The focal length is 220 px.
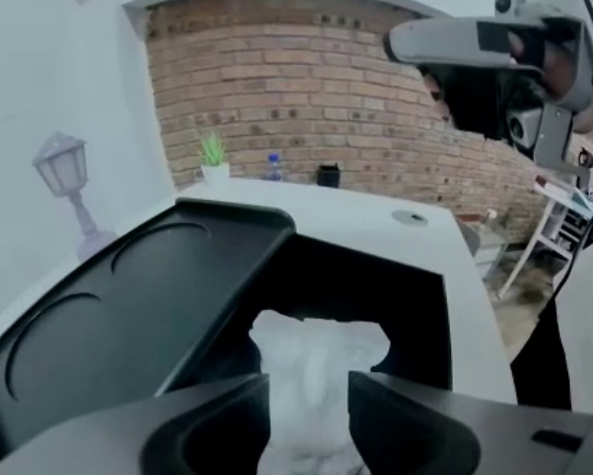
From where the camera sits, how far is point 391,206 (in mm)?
472

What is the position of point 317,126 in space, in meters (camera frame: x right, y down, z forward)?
(0.102, -0.576, 1.086)

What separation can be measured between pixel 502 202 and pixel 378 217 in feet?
6.42

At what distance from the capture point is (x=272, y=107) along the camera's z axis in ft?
3.32

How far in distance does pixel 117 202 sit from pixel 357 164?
4.062 feet

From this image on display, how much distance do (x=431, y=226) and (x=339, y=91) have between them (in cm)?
94.5

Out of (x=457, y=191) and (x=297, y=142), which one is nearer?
(x=297, y=142)

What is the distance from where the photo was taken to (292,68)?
92.6 centimetres

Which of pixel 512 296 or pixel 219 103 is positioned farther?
pixel 512 296

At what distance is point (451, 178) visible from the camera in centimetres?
132.9

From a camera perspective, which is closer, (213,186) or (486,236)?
(213,186)

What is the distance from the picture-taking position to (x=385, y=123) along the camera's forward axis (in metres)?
1.11

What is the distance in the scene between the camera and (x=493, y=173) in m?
1.32

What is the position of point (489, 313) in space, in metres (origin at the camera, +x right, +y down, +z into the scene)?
(0.235, 0.086, 0.199)

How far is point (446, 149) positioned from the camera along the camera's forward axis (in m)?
1.22

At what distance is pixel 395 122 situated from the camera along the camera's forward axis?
1112 mm

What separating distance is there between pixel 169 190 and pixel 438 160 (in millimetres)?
1638

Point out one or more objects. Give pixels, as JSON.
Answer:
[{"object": "tissue", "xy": [317, 351]}]
